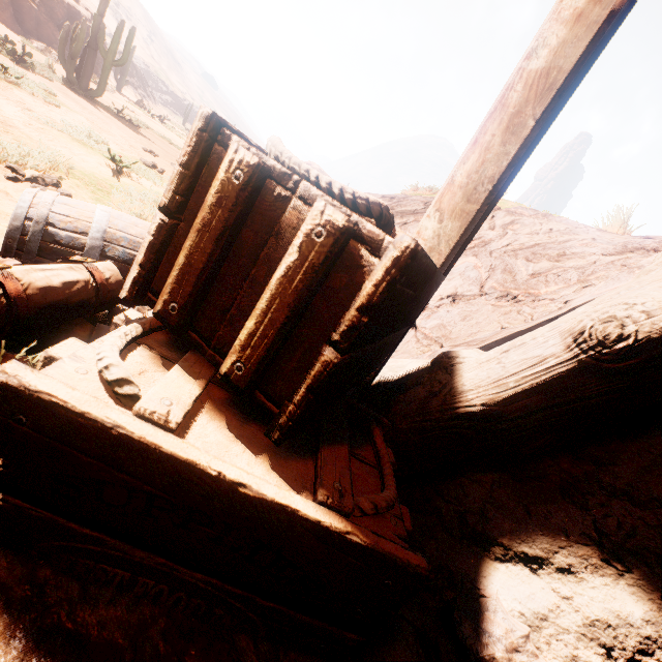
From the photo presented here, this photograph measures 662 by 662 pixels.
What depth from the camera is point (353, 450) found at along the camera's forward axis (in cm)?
113

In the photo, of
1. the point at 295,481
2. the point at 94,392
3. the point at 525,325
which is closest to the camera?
the point at 94,392

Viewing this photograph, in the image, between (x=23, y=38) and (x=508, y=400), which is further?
(x=23, y=38)

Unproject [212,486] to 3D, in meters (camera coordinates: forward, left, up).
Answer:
(0.73, 0.26, -0.34)

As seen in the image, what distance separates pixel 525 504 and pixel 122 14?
295 ft

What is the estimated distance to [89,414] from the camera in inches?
26.4

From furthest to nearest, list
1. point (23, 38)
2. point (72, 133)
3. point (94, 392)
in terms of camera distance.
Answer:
point (23, 38) > point (72, 133) > point (94, 392)

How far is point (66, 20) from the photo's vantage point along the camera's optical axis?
1905 cm

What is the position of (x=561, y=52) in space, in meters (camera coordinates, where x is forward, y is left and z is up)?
(1.37, -0.95, 1.15)

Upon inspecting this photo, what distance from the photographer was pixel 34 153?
3.98 metres

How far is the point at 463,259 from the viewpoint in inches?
140

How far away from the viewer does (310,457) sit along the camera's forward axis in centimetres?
97

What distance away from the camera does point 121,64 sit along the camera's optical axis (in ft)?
41.7

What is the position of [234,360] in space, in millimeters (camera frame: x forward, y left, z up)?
(849, 248, -76)

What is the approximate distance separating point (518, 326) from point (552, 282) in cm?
156

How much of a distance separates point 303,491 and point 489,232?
3.92 metres

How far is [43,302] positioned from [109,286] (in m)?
0.32

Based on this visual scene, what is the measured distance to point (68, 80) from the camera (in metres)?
12.3

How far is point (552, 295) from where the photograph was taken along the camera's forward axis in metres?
3.08

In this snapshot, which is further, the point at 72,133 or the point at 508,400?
the point at 72,133

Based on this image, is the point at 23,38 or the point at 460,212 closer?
the point at 460,212

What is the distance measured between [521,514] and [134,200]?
5.43 m

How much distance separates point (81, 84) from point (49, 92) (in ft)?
17.4
